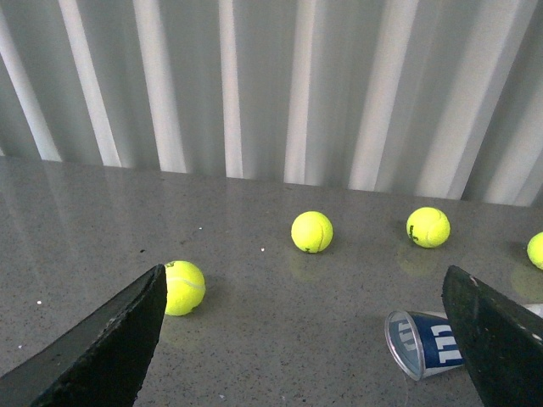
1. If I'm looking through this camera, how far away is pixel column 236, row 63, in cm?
63.0
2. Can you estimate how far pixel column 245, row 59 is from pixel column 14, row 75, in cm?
50.8
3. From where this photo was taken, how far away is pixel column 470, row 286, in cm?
8.8
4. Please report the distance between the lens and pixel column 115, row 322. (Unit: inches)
2.9
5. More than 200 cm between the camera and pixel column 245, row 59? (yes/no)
No
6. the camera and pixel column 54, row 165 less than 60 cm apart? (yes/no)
No
